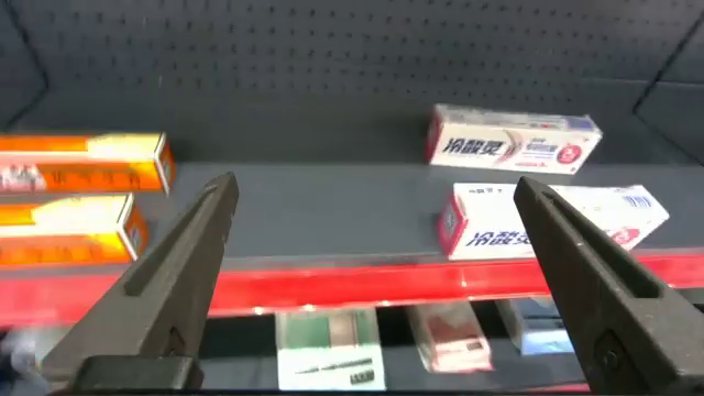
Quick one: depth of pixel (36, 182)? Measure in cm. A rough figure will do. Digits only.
31

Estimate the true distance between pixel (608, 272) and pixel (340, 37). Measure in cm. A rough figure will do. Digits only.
45

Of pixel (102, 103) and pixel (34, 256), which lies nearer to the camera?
pixel (34, 256)

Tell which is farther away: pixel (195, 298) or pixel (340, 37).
pixel (340, 37)

